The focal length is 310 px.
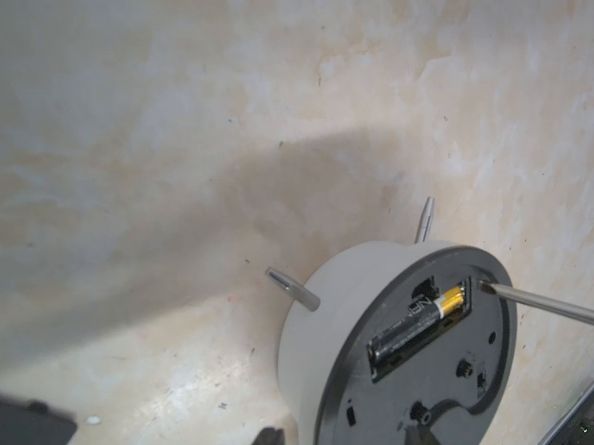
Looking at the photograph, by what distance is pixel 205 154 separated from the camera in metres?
0.114

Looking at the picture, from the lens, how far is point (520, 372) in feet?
0.858

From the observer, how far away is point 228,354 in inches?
5.08

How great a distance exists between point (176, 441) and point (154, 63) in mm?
129

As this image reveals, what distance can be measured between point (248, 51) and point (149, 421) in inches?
5.18

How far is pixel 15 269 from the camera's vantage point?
0.097 meters

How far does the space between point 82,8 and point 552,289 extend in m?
0.359

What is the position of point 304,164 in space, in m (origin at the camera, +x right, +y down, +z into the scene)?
(0.004, -0.022, 0.131)

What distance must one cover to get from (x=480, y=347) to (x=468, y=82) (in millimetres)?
130

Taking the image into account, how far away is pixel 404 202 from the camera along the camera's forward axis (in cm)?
15.9

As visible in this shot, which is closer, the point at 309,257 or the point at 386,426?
the point at 386,426

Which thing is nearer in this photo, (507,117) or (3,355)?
(3,355)

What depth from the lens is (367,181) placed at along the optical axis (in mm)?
146

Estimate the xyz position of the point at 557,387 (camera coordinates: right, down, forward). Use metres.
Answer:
(0.305, 0.180, 0.315)

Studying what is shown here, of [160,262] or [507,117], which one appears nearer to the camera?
[160,262]

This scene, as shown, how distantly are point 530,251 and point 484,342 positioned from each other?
0.505ft

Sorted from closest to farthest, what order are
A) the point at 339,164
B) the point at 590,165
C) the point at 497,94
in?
the point at 339,164, the point at 497,94, the point at 590,165

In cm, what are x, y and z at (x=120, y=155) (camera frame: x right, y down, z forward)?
(-5.2, -1.8, 10.4)

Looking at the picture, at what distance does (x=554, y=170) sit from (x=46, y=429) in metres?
0.321

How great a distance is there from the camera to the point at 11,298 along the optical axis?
97mm

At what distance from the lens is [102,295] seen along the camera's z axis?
107mm

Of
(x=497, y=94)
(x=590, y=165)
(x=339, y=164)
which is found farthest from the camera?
(x=590, y=165)

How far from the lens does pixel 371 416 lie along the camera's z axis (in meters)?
0.098
